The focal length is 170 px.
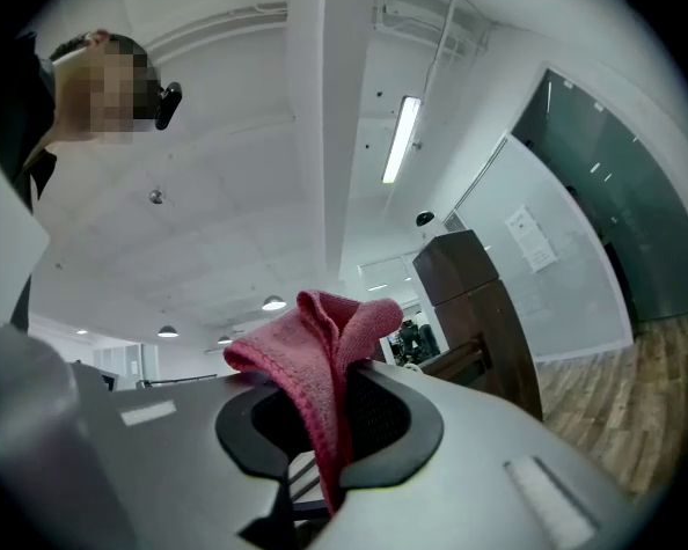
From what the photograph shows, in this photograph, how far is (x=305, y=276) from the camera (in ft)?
16.531

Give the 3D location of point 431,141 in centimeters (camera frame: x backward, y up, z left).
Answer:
(-201.0, 191.9, -128.0)

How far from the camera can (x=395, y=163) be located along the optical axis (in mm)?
1861

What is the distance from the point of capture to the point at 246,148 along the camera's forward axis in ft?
5.707

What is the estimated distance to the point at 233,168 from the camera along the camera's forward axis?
191.0cm

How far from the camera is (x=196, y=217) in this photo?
2.290 metres

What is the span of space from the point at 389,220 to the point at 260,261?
305.9cm

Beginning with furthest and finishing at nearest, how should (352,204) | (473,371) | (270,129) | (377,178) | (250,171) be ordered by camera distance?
(352,204), (377,178), (250,171), (270,129), (473,371)

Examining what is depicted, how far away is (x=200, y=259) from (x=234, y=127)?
2.843 meters

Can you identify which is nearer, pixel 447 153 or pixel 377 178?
pixel 447 153

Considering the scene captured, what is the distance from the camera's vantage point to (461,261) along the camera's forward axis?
34.0cm

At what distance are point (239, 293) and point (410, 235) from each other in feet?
15.895

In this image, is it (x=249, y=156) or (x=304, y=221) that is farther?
(x=304, y=221)

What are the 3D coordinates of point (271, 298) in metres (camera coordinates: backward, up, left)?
(-3.363, -0.475, 1.476)

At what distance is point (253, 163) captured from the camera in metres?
1.972

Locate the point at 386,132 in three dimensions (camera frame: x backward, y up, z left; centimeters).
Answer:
(-194.7, 193.4, -59.1)

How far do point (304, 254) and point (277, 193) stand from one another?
1.802 metres

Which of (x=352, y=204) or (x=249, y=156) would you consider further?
(x=352, y=204)

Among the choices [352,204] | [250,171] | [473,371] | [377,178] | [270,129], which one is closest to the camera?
[473,371]

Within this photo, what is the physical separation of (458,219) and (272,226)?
313.2 cm

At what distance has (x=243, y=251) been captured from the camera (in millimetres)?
3421

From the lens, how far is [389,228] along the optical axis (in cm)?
331.6

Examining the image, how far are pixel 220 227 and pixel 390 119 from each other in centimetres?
320.9
